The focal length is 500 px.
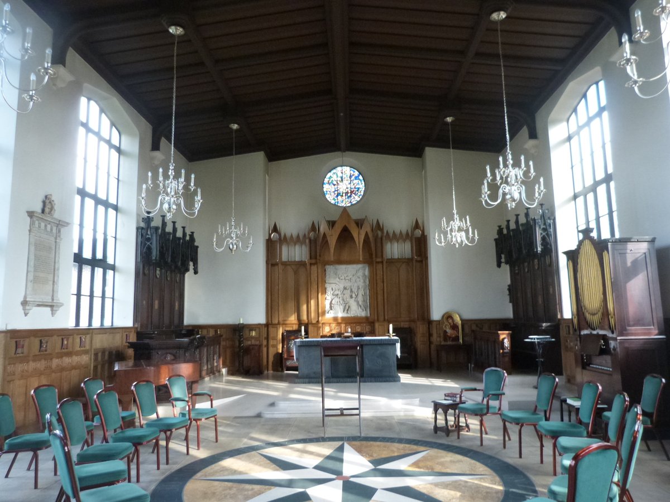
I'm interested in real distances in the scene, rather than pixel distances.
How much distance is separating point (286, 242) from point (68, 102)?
22.7 feet

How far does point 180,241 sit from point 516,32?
791 centimetres

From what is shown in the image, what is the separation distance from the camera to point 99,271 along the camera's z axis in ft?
29.8

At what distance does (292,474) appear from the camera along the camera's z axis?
4.63 metres

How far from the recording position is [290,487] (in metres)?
4.30

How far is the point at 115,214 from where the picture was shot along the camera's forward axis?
9.77 m

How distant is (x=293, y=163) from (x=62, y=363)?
8.53 meters

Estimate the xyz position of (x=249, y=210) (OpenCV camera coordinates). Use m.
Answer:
(-2.27, -1.09, 13.23)

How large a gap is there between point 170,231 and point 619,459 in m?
9.64

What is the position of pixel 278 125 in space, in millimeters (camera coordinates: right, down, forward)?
(-1375, -3073, 12156)

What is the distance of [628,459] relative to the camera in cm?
303

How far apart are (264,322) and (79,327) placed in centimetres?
535

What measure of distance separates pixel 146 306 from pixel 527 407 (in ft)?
24.6

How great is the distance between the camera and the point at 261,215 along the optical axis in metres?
13.2

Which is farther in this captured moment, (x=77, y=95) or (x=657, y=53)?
(x=77, y=95)

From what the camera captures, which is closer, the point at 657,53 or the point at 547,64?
the point at 657,53

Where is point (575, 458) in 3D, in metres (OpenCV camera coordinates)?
(1.21, 1.05, 2.50)

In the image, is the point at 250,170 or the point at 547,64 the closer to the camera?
the point at 547,64

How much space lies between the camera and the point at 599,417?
5.89 meters

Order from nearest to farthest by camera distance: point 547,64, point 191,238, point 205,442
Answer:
point 205,442 < point 547,64 < point 191,238

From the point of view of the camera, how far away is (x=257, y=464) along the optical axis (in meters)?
5.03

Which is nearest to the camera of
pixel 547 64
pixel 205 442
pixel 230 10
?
pixel 205 442

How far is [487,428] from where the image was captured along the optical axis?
6.43 meters
